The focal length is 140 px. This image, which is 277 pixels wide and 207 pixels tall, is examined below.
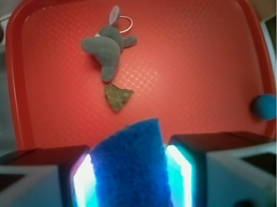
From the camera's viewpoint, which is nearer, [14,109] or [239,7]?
[14,109]

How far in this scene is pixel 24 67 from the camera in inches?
7.60

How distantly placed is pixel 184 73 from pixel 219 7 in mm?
132

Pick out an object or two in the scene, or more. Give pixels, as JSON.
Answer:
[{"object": "blue sponge", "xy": [128, 164]}]

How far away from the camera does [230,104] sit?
0.214m

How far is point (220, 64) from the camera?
8.41 inches

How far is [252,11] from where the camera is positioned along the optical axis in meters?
0.216

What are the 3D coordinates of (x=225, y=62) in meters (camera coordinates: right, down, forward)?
(0.148, -0.068, 0.215)

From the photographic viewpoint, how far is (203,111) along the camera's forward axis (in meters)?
0.211

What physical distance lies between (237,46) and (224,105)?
0.325ft

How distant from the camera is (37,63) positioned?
195mm

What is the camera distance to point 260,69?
21.9cm

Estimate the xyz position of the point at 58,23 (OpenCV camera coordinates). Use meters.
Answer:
(-0.105, -0.120, 0.197)

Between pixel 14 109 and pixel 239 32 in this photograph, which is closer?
pixel 14 109

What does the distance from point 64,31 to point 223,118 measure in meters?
0.268

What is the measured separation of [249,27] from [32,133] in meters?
0.381

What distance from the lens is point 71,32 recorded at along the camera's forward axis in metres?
0.198
